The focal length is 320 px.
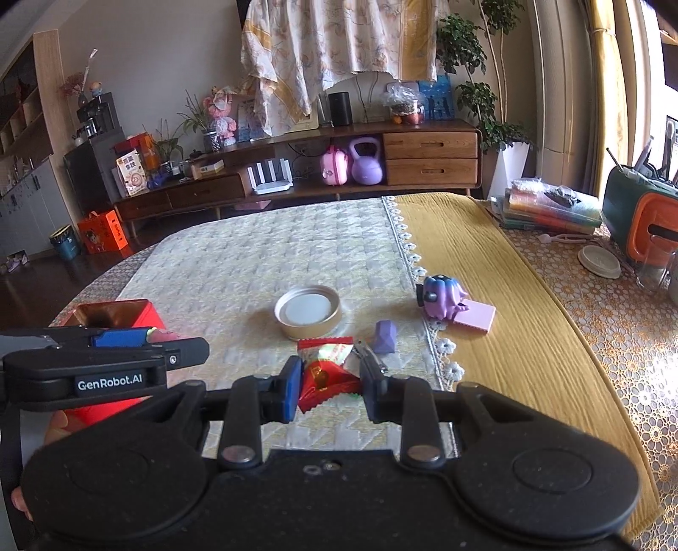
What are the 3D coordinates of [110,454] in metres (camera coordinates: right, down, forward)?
(-0.046, 0.034, 0.047)

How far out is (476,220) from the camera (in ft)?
1.702

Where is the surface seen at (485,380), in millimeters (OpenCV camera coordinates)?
(144, 86, 264)

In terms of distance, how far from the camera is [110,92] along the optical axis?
1678 mm

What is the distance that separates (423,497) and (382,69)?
5.856 feet

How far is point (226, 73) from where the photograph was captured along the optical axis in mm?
1579

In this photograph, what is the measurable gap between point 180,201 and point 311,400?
2.087m

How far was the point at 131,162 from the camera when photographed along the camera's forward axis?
1.844m

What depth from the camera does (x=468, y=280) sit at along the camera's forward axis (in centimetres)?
39.0

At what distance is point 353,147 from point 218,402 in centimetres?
170.7

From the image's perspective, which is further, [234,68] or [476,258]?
[234,68]

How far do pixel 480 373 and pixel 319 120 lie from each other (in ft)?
6.003

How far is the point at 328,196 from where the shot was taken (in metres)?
1.869

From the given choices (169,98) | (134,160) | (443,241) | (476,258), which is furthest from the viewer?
(134,160)

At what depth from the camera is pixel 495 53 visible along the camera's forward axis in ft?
3.759

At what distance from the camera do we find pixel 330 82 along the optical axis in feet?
4.842

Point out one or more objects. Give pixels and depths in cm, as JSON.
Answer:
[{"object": "red snack packet", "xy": [324, 377], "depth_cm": 12.0}]

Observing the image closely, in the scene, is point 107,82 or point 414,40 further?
point 107,82
